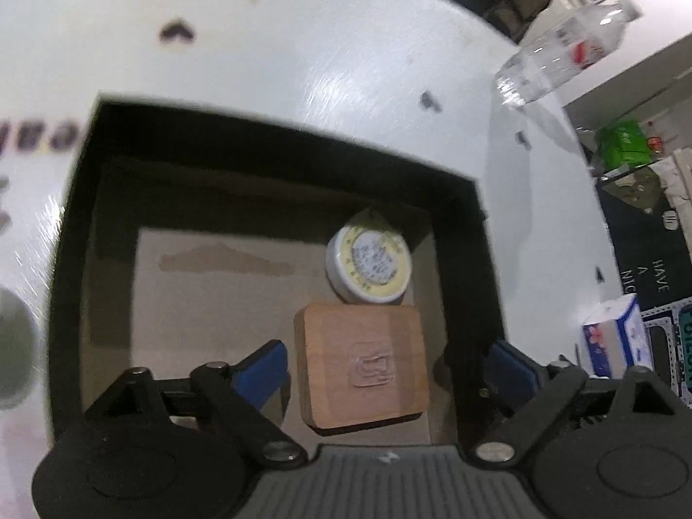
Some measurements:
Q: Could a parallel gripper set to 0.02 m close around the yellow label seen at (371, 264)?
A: nope
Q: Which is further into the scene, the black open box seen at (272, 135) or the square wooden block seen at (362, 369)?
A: the square wooden block
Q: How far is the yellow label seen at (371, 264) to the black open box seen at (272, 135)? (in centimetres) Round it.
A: 9 cm
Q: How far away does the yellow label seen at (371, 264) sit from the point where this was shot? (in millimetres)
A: 205 mm
